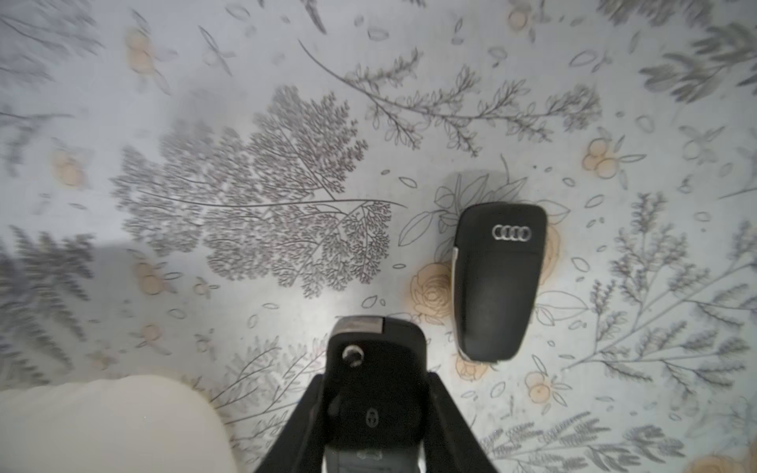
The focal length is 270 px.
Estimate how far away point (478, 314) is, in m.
0.113
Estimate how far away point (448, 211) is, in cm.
12.4
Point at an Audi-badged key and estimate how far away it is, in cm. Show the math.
Position in the image: (498, 252)
Opposite edges: (452, 277), (537, 286)
Size in pixels = √((537 − 452)² + (286 − 277)²) = 85 px
True size ≈ 3.4 cm
Distance = focal length × true size ÷ size in pixels = 270 × 3.4 ÷ 85 = 10.8 cm
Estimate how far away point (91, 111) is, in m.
0.121
